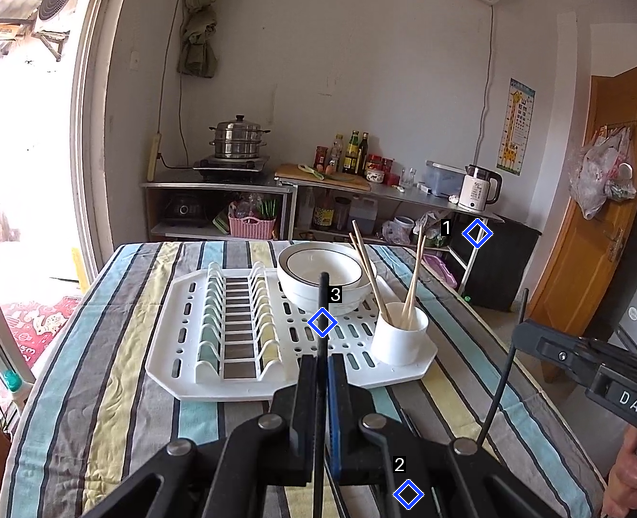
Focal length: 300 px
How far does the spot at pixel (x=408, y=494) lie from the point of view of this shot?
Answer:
1.9in
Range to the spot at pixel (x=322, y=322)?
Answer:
5.4in
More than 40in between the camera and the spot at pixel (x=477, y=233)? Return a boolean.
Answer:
true
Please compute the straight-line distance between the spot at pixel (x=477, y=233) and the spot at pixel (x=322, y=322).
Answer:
63.8in
